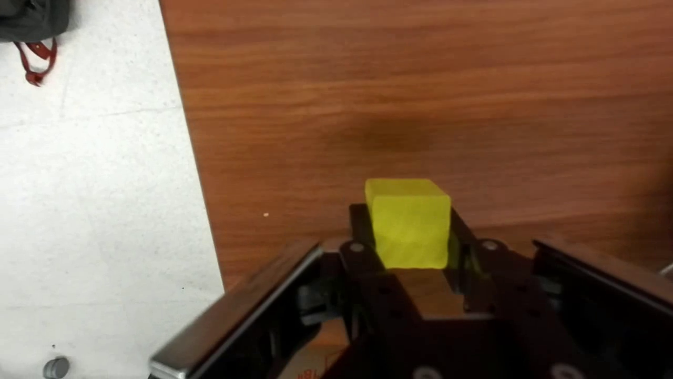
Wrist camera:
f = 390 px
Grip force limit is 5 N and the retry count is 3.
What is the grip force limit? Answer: The grip force limit is 5 N.
I'm wondering how far the spot at pixel x=411, y=232 is from point x=385, y=126. Answer: Approximately 69 millimeters
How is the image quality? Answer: Slightly soft, with moderate indoor lighting
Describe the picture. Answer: A dark gripper holds a yellow block over a brown wood-grain surface, with a pale floor-like area on the left.
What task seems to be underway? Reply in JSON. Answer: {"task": "gripping a yellow block above a wooden surface"}
Is point x=467, y=293 nearer the camera than point x=304, y=37, or is it the reverse? Answer: Point x=467, y=293
The spot at pixel x=411, y=232 is less than 300 millimeters from camera, true? Reply YES or NO. Answer: YES
